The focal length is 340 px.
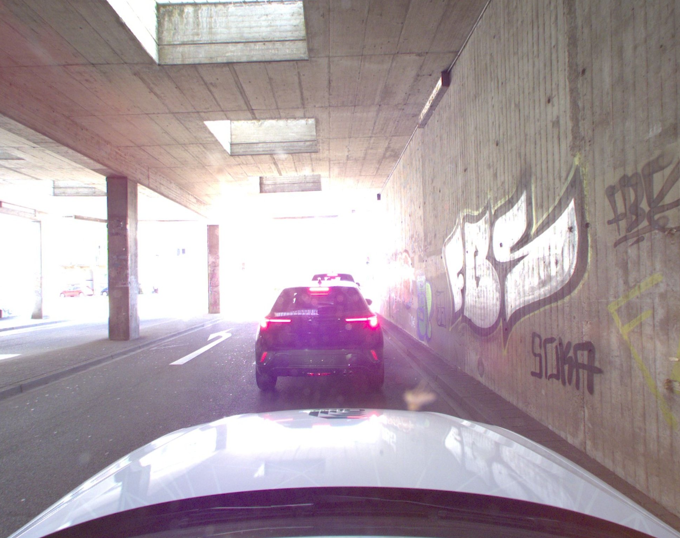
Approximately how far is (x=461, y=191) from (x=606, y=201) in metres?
2.86

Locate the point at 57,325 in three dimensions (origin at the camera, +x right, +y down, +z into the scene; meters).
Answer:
(-11.34, 2.26, 13.42)

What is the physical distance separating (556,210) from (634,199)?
77 cm

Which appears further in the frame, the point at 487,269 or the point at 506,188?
the point at 487,269

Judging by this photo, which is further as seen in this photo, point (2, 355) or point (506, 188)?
point (2, 355)

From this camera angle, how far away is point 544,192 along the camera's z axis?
3.33m

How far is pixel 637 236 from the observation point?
234cm

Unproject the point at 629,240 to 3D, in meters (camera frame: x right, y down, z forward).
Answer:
(1.99, -0.19, 2.40)

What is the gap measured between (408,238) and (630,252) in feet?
21.8

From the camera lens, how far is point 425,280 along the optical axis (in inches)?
290

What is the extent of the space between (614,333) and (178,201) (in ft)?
39.1

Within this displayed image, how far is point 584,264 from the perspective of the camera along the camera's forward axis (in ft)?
9.18

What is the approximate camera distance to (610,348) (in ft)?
8.36

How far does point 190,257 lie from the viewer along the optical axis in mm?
47445

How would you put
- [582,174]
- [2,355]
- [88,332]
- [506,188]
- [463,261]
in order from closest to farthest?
[582,174], [506,188], [463,261], [2,355], [88,332]

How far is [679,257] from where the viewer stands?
2.06 m

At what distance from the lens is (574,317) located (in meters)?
2.92

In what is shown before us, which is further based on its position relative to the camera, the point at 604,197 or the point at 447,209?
the point at 447,209

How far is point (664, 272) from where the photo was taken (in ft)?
7.06

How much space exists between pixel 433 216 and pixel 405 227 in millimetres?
2501

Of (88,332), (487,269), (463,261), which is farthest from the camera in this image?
(88,332)

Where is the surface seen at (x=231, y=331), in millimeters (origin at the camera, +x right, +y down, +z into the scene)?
(-3355, 1899, 10387)

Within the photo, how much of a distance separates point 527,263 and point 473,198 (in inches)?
63.8
